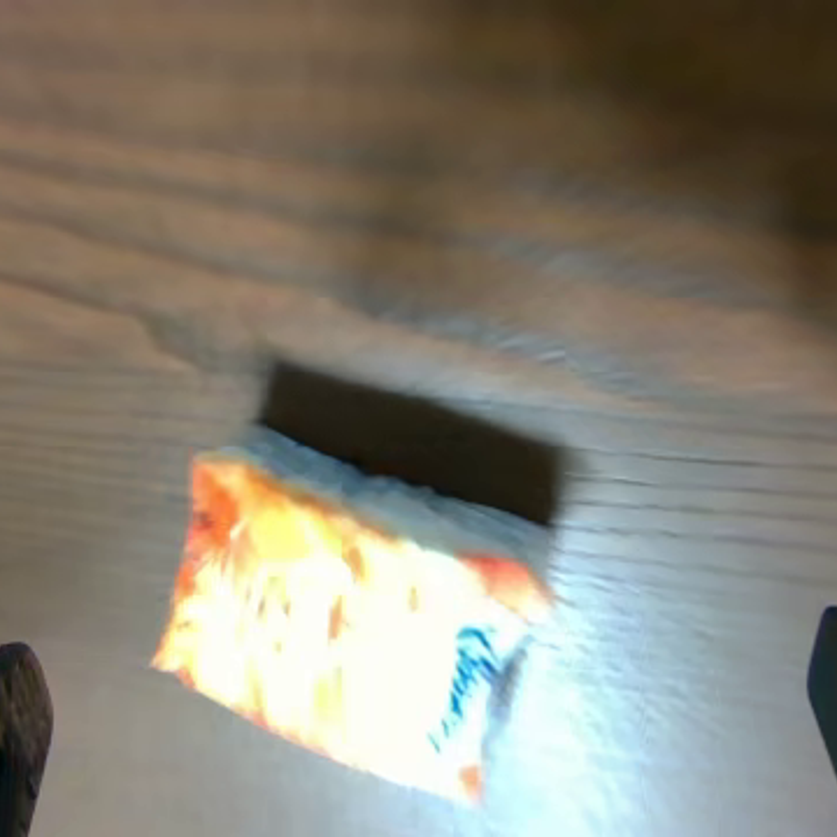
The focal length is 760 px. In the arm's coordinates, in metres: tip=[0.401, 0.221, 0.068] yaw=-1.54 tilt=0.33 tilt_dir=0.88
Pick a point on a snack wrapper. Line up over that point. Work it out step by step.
Snack wrapper: at (361, 603)
Spot straight below the gripper: (477, 542)
Error right in the picture ≈ -0.020 m
Error up in the picture ≈ -0.009 m
Picture right, in the arm's axes = (cos(yaw), sin(yaw)) = (cos(-1.54), sin(-1.54)) = (0.031, -1.000)
Picture up, in the arm's axes = (-sin(yaw), cos(yaw)) = (1.000, 0.031)
Move = error right × picture right + error up × picture up = -0.020 × (0.031, -1.000) + (-0.009) × (1.000, 0.031) = (-0.010, 0.020) m
Target = tip + move = (0.401, 0.221) + (-0.010, 0.020) = (0.391, 0.241) m
Distance to move = √((-0.010)² + 0.020²) = 0.022 m
Lined up before moving (within 0.02 m)? 0.022 ≥ 0.02, so no
